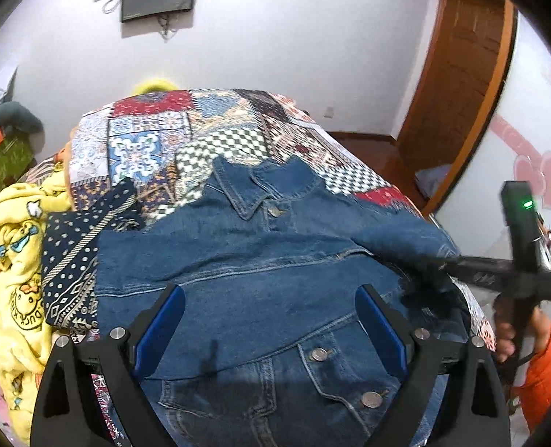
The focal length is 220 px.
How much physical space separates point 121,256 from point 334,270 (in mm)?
271

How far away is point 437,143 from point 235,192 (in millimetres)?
1914

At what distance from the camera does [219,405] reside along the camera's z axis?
5.88 inches

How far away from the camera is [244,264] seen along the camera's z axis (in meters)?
0.258

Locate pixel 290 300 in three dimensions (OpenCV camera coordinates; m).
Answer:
(0.017, 0.084, 0.234)

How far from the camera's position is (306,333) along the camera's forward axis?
21.0cm

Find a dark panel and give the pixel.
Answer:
(156,4)

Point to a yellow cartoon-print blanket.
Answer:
(14,264)

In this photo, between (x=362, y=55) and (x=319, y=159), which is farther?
(x=362, y=55)

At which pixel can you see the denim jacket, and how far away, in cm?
[262,267], 25.9 cm

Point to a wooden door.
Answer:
(462,82)

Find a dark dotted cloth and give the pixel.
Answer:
[69, 260]

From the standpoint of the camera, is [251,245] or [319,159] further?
[319,159]

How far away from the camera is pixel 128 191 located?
36.8 centimetres

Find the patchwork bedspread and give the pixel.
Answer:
(204, 136)

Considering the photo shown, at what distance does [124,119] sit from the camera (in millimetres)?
409

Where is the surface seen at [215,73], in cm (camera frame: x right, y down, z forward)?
(-34.5, -88.4, 106.3)

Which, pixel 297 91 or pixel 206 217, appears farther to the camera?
pixel 297 91

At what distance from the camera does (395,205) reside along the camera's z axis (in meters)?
0.405

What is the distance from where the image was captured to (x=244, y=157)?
42.6cm

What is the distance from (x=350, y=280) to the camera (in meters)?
0.268

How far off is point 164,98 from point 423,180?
168.8 cm

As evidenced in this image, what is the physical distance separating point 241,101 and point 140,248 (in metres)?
0.480
